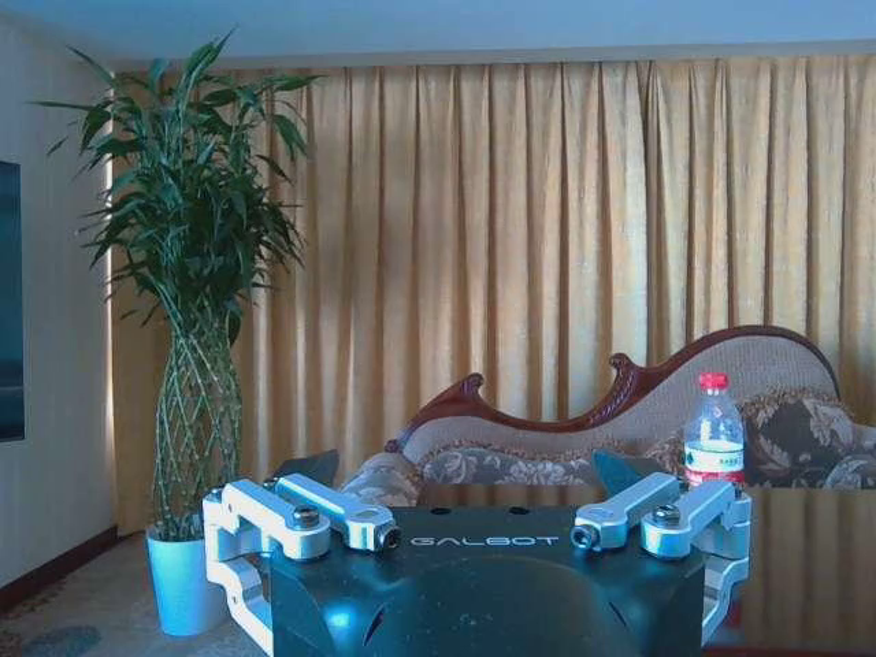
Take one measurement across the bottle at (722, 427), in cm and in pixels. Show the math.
Real size ~ 6.5 cm
Edges: (686, 427), (743, 427)
Size in the image = 743 - 686 = 57 px
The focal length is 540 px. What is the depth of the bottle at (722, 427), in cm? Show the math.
Distance = focal length * real size / size in the image = 540 * 6.5 / 57 = 61.6 cm
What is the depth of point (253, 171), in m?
2.193
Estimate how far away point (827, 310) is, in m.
2.532
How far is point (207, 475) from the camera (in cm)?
200.3
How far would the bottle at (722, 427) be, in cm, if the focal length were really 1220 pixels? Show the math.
Distance = focal length * real size / size in the image = 1220 * 6.5 / 57 = 139.1 cm
